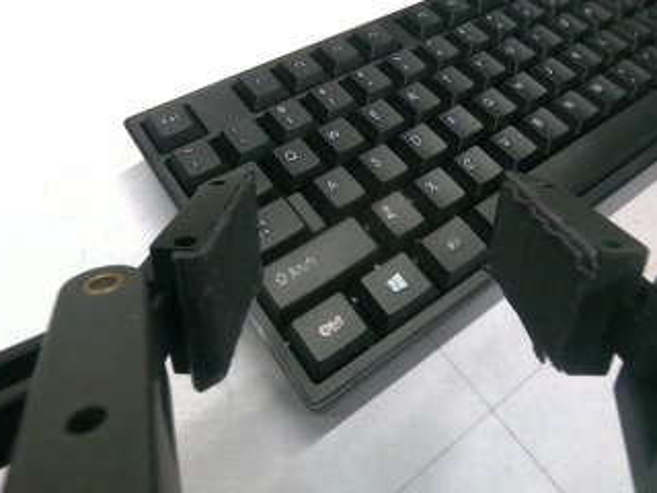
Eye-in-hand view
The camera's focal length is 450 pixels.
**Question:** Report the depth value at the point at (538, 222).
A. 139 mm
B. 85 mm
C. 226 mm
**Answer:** B. 85 mm

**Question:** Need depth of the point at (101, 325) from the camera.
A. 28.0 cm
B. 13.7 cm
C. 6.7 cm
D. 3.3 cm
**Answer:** C. 6.7 cm

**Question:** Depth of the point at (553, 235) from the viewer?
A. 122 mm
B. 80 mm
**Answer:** B. 80 mm

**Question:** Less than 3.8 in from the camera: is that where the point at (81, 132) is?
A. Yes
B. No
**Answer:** B. No

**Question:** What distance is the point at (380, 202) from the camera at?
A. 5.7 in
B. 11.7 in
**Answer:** A. 5.7 in

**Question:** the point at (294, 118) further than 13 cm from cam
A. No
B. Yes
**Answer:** B. Yes

